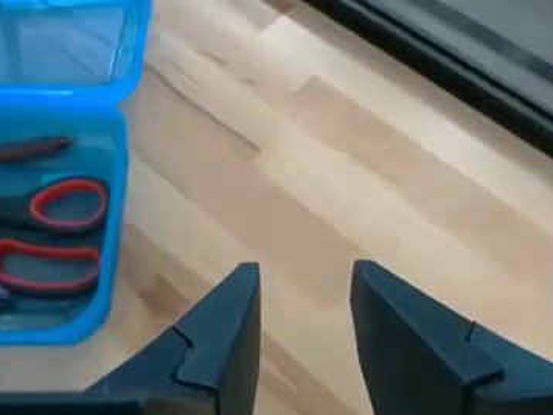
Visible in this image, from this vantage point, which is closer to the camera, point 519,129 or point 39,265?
point 39,265

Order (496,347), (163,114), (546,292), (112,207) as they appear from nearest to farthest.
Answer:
(496,347), (112,207), (546,292), (163,114)

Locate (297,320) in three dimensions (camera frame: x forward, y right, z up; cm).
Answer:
(27.6, 1.1, -6.1)

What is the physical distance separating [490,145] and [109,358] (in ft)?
0.894

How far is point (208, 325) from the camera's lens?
0.075 meters

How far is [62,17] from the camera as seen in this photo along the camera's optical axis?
36.6cm

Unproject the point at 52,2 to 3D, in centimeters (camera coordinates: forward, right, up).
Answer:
(37.2, -16.8, 15.3)

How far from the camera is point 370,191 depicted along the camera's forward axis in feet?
1.046

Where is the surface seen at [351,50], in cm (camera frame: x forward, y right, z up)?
(37.4, 5.5, 11.6)

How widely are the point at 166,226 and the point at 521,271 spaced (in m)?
0.211

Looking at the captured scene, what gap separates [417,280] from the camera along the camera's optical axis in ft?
0.963

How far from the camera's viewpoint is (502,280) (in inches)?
11.71

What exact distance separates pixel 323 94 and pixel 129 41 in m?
0.142

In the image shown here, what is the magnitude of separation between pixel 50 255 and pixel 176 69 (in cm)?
15.5

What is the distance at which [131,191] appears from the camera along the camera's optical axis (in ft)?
1.002

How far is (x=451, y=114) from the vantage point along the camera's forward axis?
1.160 feet

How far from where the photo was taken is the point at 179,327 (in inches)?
2.93

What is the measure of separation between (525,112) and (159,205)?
0.247 metres

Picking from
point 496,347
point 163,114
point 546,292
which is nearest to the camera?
point 496,347

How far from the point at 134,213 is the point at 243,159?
0.075m

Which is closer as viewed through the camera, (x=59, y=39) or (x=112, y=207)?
(x=112, y=207)

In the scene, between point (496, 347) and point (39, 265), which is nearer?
point (496, 347)

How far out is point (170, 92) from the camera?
13.48 inches
